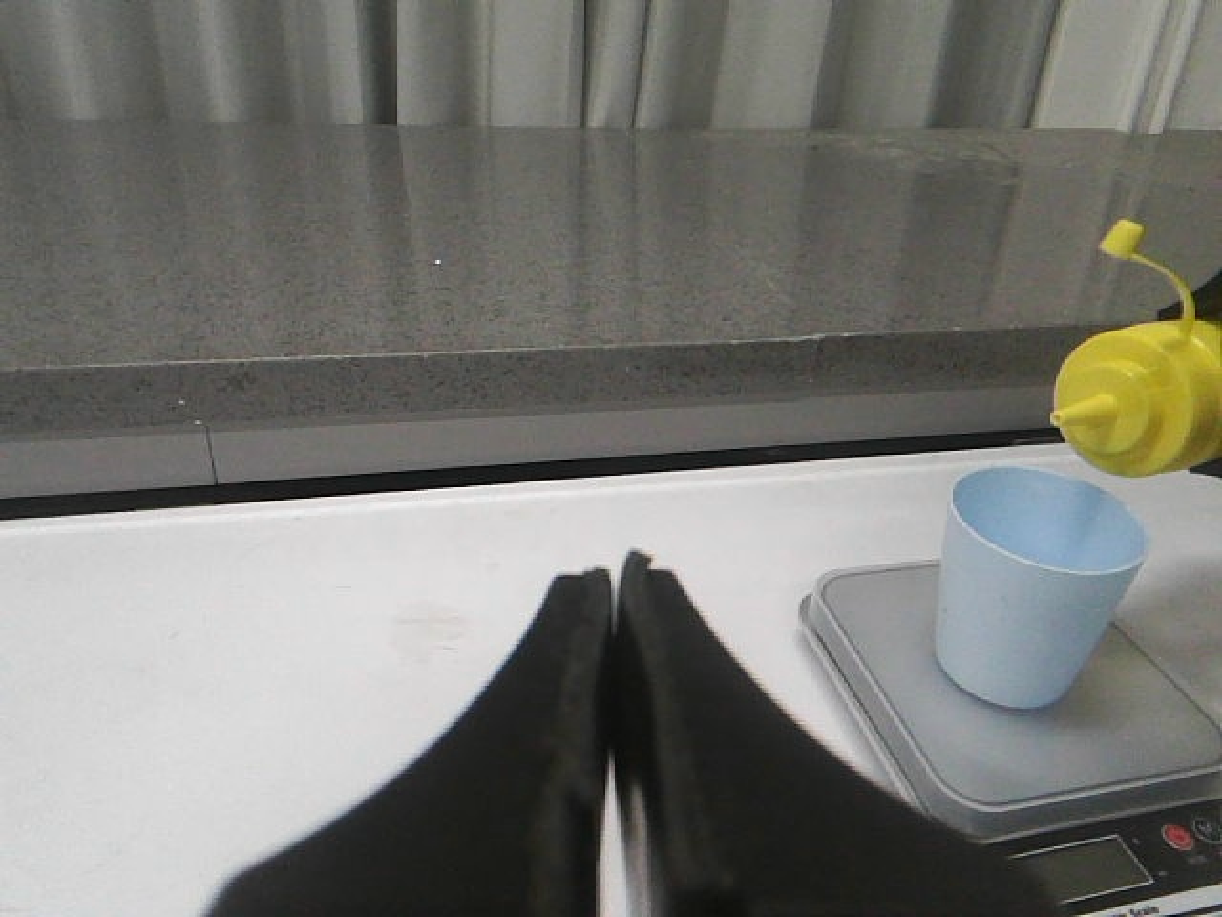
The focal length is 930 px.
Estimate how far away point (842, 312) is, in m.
0.625
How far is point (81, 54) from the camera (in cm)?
98.2
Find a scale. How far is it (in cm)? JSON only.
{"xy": [1096, 788], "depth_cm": 36.5}
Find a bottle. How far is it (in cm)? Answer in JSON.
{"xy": [1138, 390], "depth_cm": 36.4}
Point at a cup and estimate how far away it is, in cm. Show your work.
Position in the image: (1012, 581)
Opposite edges: (1006, 706), (1060, 473)
Apparent size = sqrt((1060 - 1006)^2 + (706 - 473)^2) = 239 px
Real size ≈ 10.0 cm
Distance from the camera = focal length * real size / apparent size = 930 * 10.0 / 239 = 38.9 cm
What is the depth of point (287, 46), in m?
1.046
